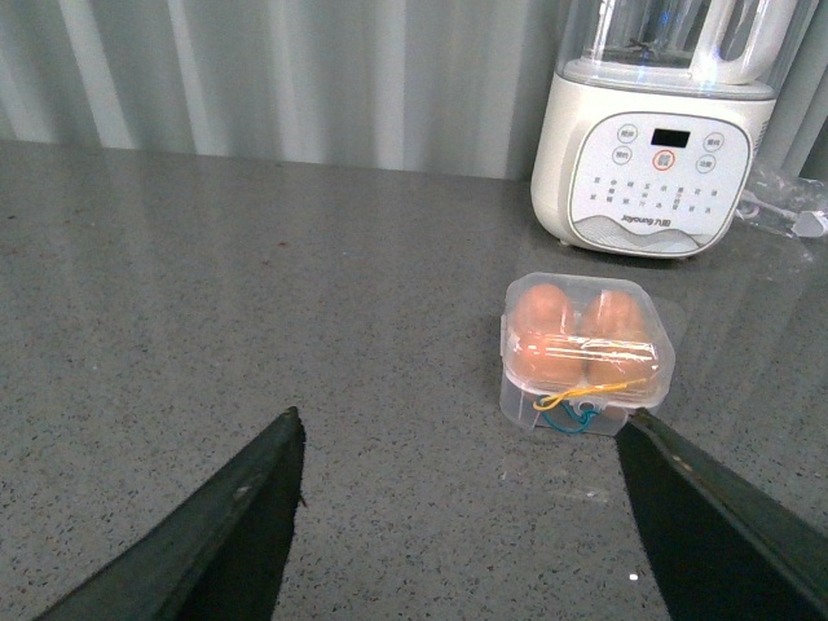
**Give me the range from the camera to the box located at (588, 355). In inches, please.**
12.0 inches

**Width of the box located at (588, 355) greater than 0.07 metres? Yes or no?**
yes

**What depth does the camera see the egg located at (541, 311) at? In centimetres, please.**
34.1 centimetres

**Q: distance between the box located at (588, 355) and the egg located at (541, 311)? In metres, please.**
0.049 metres

